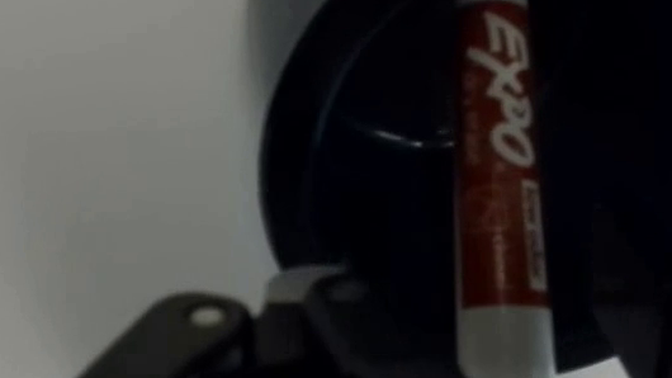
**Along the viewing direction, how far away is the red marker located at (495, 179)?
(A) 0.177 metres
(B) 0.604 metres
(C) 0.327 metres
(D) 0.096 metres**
(A)

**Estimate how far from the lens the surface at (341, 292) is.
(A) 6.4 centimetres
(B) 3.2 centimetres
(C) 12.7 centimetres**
(C)

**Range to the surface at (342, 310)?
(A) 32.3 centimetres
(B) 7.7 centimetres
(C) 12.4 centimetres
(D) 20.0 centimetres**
(C)

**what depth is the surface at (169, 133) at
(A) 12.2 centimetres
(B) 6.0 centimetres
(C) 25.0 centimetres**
(C)

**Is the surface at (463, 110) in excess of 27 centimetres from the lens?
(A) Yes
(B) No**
(B)

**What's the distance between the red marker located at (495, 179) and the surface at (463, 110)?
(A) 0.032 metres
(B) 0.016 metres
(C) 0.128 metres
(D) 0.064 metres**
(B)

